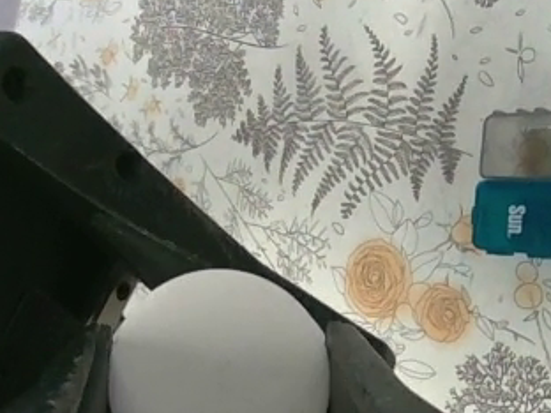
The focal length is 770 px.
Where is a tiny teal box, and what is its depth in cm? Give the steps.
Position in the image: (528, 216)
Edges: (528, 256), (532, 180)
Size in pixels = sqrt((532 - 528)**2 + (256 - 180)**2) = 76 px
True size ~ 3.0 cm
Depth = focal length * true size / size in pixels = 770 * 3.0 / 76 = 30.4 cm
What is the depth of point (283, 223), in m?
0.430
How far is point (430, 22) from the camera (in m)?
0.362
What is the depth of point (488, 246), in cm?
30.9
